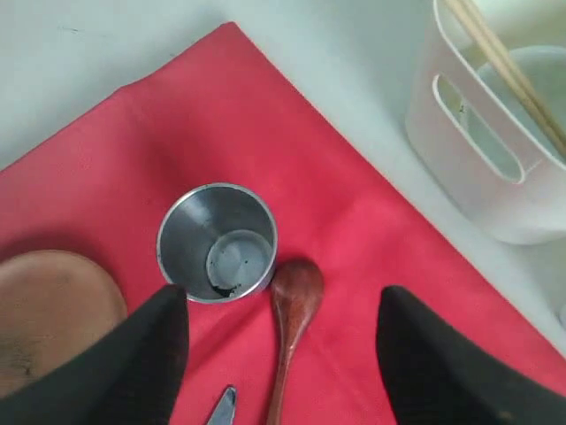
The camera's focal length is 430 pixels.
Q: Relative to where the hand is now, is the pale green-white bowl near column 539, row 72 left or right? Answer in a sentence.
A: From the hand's current position, the pale green-white bowl near column 539, row 72 is to the right.
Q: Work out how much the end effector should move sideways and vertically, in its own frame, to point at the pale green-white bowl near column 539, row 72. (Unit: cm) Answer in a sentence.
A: In the end effector's frame, pointing the fingers straight at the pale green-white bowl near column 539, row 72 calls for a shift of 19.7 cm right and 4.4 cm up.
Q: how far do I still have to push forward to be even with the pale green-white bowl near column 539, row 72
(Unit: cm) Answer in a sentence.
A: Depth-wise, along the approach, the pale green-white bowl near column 539, row 72 lies in front of the fingers by 24.2 cm.
